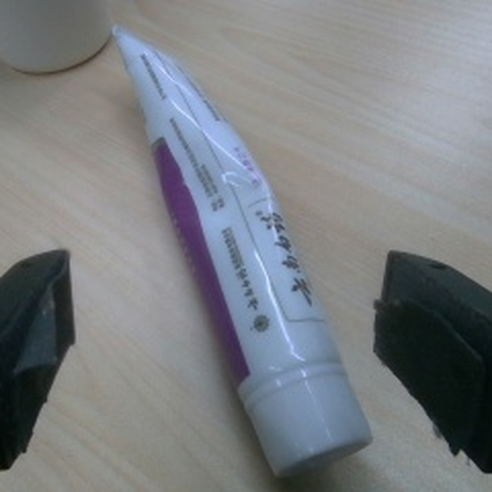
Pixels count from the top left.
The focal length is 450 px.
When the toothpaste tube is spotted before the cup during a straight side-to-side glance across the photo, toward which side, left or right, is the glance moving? left
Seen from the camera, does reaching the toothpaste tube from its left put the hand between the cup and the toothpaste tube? yes
